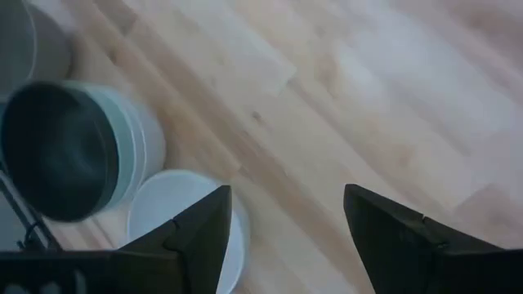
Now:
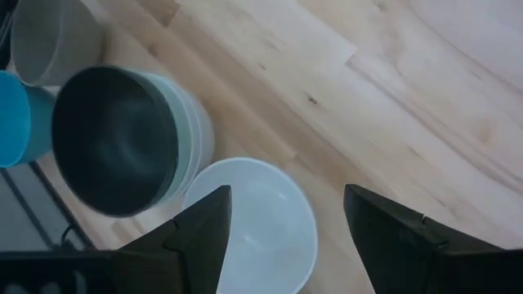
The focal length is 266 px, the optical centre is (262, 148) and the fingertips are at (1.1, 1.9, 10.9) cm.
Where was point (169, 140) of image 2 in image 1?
[107, 153]
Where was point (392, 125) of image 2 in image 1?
[326, 144]
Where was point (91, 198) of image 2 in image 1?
[42, 204]
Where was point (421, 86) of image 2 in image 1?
[352, 111]
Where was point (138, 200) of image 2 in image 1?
[82, 207]
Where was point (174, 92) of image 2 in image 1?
[117, 106]
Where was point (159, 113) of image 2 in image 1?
[96, 128]
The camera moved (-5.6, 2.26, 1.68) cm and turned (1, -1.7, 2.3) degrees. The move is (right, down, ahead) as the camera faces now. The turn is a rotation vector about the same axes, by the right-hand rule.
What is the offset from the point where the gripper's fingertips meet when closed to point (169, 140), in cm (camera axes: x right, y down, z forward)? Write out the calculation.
Same point in image 1: (107, 153)
Lens distortion: small
With the camera's turn undone = (107, 153) rotated by (-1, 1.7, -2.3) degrees = (118, 163)
Disparity in x = 118 - 169 = -51 px
Pixels from centre = 118 - 262 = -144 px
Depth = (focal length * move right - pixels from centre * move ahead) / disparity = (266 * (-5.6) - (-144) * 1.68) / (-51) = (-1489.6 - (-241.92)) / (-51) = -1247.68 / (-51) = 24.5 cm
Right of the camera = (x - centre x) * depth / focal length = (169 - 262) * 24.5 / 266 = -8.6 cm
Down from the camera = (y - centre y) * depth / focal length = (140 - 148) * 24.5 / 266 = -0.7 cm
Offset = (right, down, depth) - fingertips = (-8.6, -0.7, 24.5) - (1.1, 1.9, 10.9) = (-9.7, -2.6, 13.6) cm
If I closed now, would that point be between the fingertips? no
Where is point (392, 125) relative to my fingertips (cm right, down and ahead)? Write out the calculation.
Same point in image 1: (326, 144)
Lens distortion: small
With the camera's turn undone = (326, 144) rotated by (-1, 1.7, -2.3) degrees = (334, 146)
Disparity in x = 334 - 392 = -58 px
Pixels from centre = 334 - 262 = 72 px
Depth = (focal length * move right - pixels from centre * move ahead) / disparity = (266 * (-5.6) - 72 * 1.68) / (-58) = (-1489.6 - 120.96) / (-58) = -1610.56 / (-58) = 27.8 cm
Right of the camera = (x - centre x) * depth / focal length = (392 - 262) * 27.8 / 266 = 13.6 cm
Down from the camera = (y - centre y) * depth / focal length = (125 - 148) * 27.8 / 266 = -2.4 cm
Offset = (right, down, depth) - fingertips = (13.6, -2.4, 27.8) - (1.1, 1.9, 10.9) = (12.5, -4.3, 16.9) cm
If I closed now, would that point be between the fingertips? no
